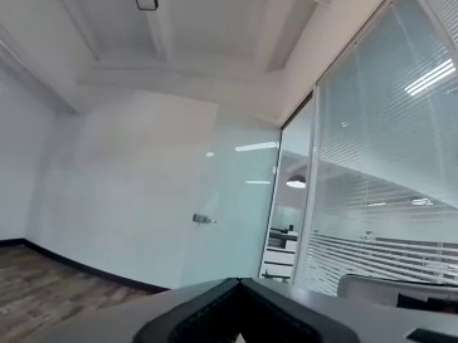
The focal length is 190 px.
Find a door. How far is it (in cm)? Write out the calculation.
Pixel: (232, 206)
Edge pixels: (199, 196), (268, 211)
Span in pixels = √((268 − 199)² + (211 − 196)²) = 71 px
True span ≈ 80.9 cm
Depth = focal length × true span ÷ span in pixels = 190 × 80.9 ÷ 71 = 216.5 cm
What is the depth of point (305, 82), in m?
1.734
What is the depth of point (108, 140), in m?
2.150
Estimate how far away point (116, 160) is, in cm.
213.5
